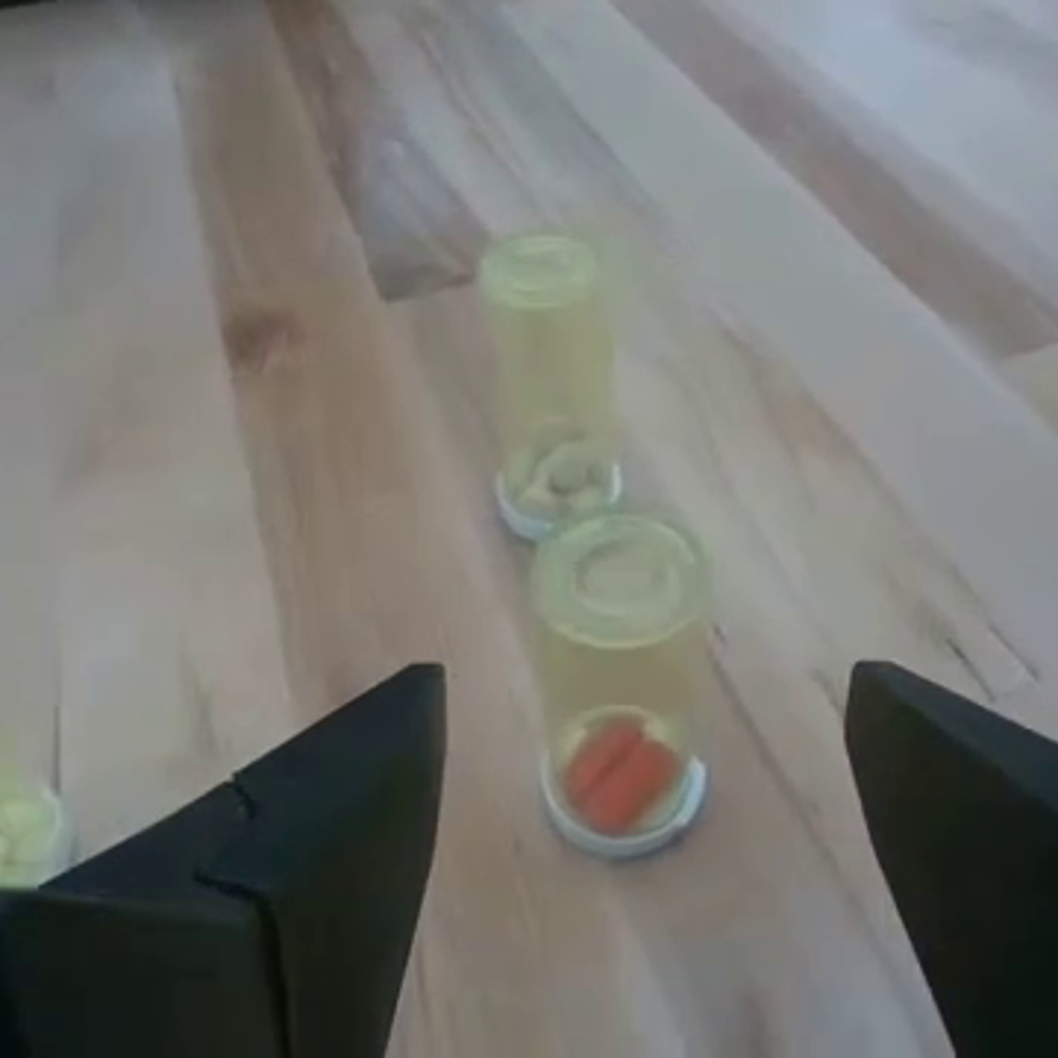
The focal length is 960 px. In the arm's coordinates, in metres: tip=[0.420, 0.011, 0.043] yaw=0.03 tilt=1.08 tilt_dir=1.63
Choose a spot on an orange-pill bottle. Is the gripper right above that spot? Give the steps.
Orange-pill bottle: pixel (618, 683)
Where the gripper would land: (639, 893)
Error right in the picture ≈ -0.004 m
Error up in the picture ≈ 0.010 m
Picture right, in the arm's axes = (cos(yaw), sin(yaw)) = (cos(0.03), sin(0.03)) = (1.000, 0.030)
Picture up, in the arm's axes = (-sin(yaw), cos(yaw)) = (-0.030, 1.000)
Move = error right × picture right + error up × picture up = -0.004 × (1.000, 0.030) + 0.010 × (-0.030, 1.000) = (-0.004, 0.010) m
New position = tip + move = (0.420, 0.011) + (-0.004, 0.010) = (0.416, 0.021) m
Distance to move = √((-0.004)² + 0.010²) = 0.011 m
Lined up (within 0.02 m)? 0.011 < 0.02, so yes
